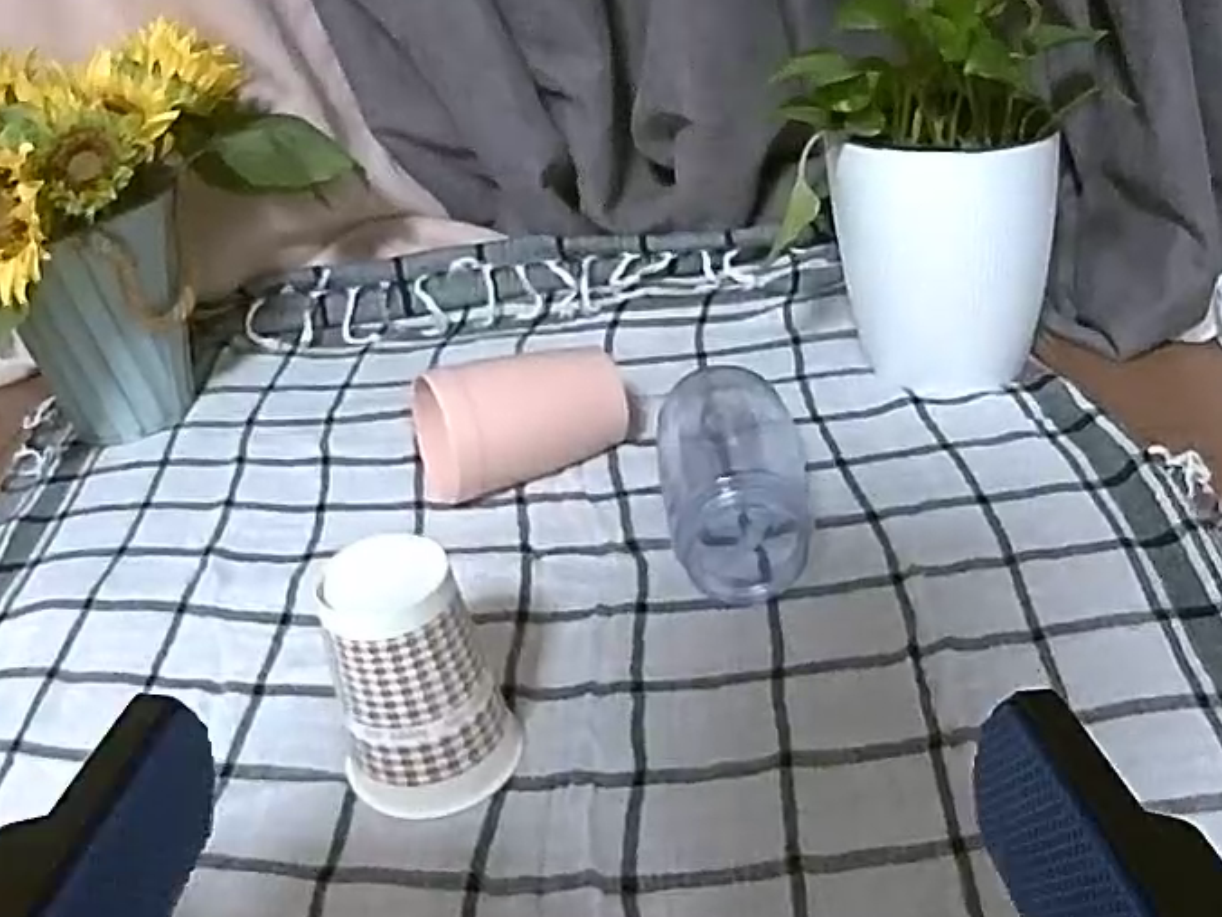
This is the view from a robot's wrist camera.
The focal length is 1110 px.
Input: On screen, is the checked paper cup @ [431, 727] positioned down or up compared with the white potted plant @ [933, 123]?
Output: down
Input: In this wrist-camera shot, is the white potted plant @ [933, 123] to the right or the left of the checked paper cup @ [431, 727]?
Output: right
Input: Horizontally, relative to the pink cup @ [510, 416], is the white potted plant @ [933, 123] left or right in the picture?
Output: right
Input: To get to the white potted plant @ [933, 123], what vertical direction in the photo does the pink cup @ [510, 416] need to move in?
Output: up
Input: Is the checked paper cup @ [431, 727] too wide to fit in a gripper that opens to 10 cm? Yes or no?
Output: no
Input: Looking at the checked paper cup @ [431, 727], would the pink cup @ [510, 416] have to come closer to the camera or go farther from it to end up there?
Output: closer
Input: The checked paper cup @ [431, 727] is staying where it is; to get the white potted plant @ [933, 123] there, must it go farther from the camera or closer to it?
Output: closer
